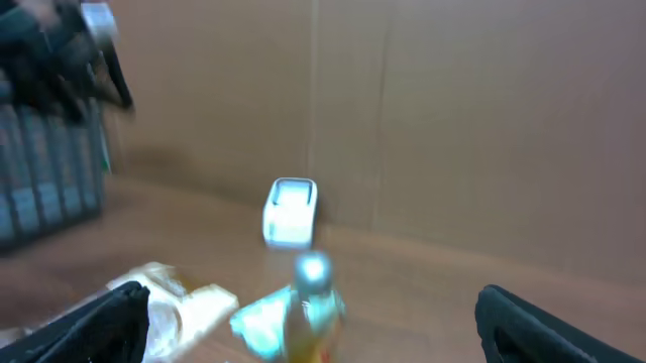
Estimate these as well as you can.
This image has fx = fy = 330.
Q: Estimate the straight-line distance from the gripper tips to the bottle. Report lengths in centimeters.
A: 17.7
